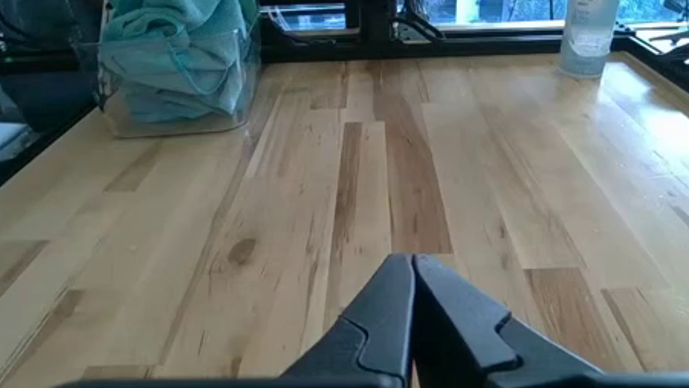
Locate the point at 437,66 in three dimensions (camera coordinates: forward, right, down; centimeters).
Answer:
(69.6, 13.3, -18.1)

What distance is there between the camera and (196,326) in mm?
308

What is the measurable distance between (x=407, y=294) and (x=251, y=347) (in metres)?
0.229

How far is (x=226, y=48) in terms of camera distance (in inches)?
19.77

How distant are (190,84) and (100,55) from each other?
0.279 ft

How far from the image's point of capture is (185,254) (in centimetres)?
36.9

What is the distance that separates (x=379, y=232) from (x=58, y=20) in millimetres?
798

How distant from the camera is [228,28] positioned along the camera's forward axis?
49.8 centimetres

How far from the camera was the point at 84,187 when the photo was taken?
46.2 cm

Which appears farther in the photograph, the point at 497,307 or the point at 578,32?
the point at 578,32

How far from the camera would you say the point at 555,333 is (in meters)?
0.282

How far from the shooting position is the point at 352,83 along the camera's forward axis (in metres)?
0.654

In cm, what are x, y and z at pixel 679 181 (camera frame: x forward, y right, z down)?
(40.8, 28.6, -1.1)

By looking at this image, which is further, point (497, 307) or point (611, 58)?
point (611, 58)

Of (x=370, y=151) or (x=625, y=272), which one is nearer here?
(x=625, y=272)

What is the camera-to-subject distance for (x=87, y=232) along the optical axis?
40.0 cm

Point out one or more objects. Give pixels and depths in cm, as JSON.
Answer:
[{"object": "table", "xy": [413, 205], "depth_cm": 40.4}]

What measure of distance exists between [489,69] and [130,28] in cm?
44.7
